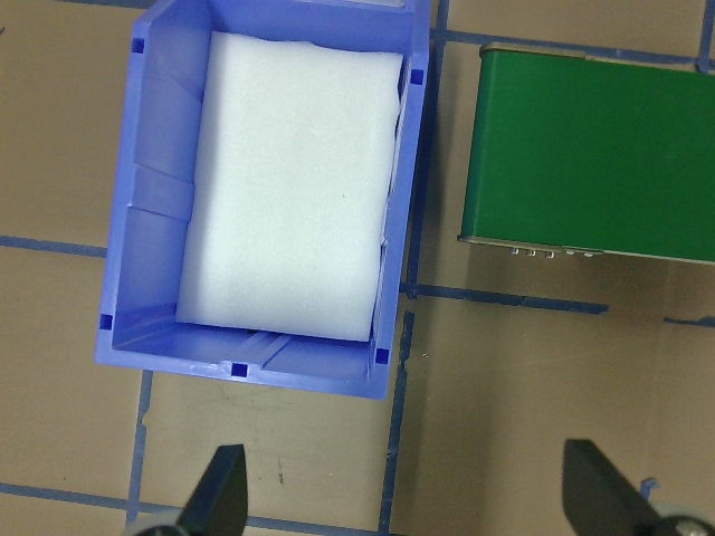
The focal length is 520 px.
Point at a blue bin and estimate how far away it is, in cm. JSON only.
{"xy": [140, 335], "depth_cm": 38.9}
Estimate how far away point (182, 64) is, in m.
0.41
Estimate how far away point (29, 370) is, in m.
0.50
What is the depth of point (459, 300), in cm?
48.2
